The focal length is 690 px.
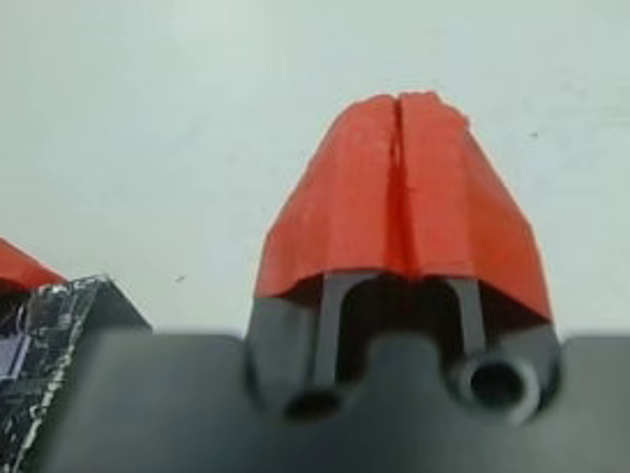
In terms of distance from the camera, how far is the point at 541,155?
263 mm

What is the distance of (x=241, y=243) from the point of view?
0.255 metres

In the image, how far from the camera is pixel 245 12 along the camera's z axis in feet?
1.388

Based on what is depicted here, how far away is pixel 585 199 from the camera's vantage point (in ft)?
0.787

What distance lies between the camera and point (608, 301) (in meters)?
0.203

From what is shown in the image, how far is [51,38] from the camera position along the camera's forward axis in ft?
1.432

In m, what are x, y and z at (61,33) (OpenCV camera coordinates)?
(-0.158, -0.128, 0.442)

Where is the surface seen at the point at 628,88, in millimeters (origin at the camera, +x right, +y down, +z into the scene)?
(140, -65, 289)

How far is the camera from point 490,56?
0.333 m

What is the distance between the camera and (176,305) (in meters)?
0.237

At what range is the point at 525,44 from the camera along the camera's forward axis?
1.105 feet
